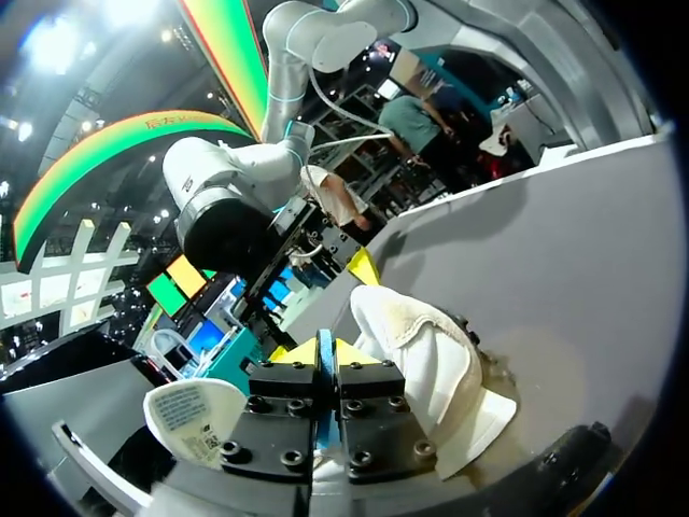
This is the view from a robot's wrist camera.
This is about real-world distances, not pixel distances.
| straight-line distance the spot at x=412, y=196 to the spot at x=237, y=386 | 2.565 metres. |
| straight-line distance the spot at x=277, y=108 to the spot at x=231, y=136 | 5.179 metres. |
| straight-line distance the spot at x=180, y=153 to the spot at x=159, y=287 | 7.245 metres. |
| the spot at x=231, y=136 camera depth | 4.395 metres. |
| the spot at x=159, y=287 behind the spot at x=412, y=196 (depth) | 2.817 metres. |
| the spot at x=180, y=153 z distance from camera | 0.250 metres. |
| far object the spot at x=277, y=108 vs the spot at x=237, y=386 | The spot at x=277, y=108. |
